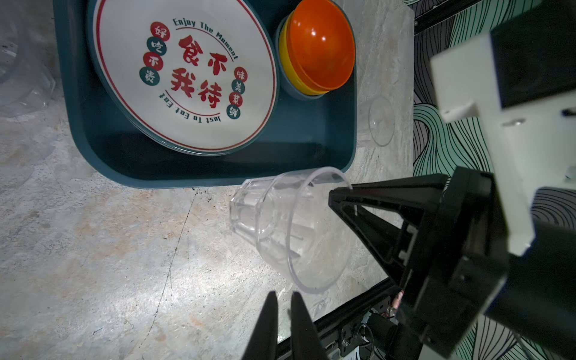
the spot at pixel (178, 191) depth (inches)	10.4
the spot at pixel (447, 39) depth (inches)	23.2
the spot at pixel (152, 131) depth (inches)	8.1
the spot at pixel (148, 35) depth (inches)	8.5
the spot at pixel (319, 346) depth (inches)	2.5
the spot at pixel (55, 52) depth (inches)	7.8
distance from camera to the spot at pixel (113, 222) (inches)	9.0
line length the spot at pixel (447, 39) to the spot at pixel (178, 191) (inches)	31.7
